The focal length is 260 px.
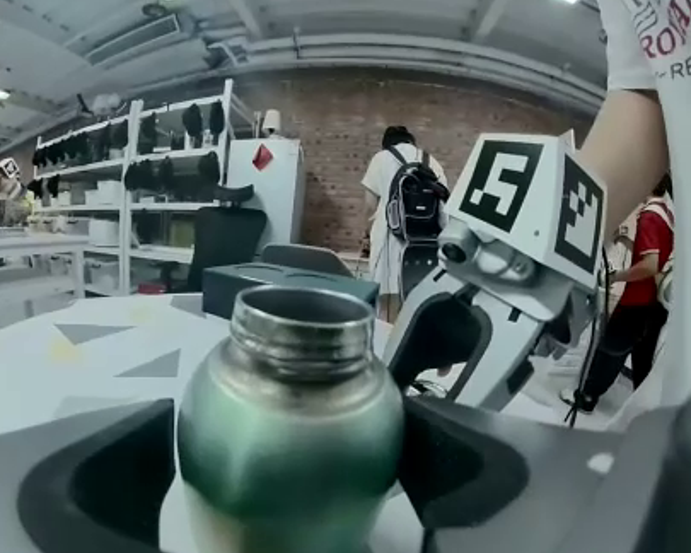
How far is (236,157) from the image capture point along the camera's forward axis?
168.5cm

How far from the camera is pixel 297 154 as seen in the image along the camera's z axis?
168.9cm

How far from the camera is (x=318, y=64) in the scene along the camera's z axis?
2.086 m

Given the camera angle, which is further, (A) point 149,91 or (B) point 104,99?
(A) point 149,91

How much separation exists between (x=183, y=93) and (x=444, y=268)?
342.5 centimetres

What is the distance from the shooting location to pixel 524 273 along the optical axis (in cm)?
13.5

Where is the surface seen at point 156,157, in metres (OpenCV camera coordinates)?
(-1.524, -1.012, 1.641)

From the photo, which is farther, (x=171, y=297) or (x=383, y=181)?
(x=383, y=181)

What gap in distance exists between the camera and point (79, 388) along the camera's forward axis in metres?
0.134

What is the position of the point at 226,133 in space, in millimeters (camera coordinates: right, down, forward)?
(-856, -1092, 1641)

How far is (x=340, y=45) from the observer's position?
1.801 m

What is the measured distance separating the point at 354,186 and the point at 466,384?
2.381 meters

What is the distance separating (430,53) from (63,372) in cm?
284.1

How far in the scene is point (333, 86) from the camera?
2195 mm

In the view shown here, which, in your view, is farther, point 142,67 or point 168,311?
point 142,67

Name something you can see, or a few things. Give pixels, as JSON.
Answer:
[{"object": "cup", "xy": [289, 444]}]

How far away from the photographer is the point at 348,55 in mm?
1928

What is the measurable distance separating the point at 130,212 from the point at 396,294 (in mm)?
2340
